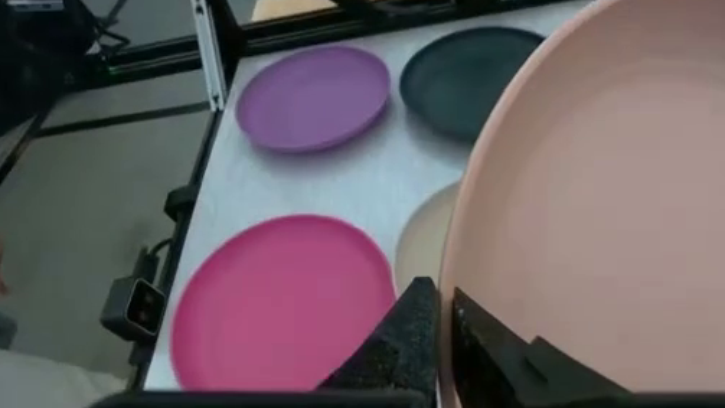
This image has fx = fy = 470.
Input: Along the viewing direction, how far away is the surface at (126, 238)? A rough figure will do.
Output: 168 centimetres
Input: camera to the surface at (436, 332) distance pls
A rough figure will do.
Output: 8 centimetres
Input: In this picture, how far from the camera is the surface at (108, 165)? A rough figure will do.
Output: 197 centimetres
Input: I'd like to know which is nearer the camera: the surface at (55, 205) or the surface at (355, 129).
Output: the surface at (355, 129)
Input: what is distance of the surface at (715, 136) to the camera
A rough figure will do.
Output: 13 centimetres
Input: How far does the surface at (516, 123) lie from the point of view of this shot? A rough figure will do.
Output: 12 centimetres
